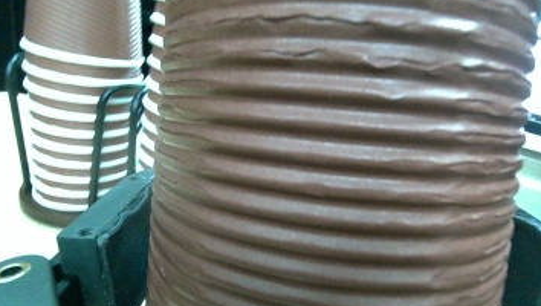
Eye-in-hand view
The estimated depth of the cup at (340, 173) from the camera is 4.7 centimeters.
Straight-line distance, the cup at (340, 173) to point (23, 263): 6.0 centimeters.
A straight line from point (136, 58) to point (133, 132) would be 6.2 centimeters long.
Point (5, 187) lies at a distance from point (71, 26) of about 18.6 centimeters.
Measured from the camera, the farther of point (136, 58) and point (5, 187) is point (5, 187).
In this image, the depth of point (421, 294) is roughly 4.9 centimeters.
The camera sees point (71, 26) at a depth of 24.7 centimeters.
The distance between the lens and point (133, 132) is 27.4 centimeters.
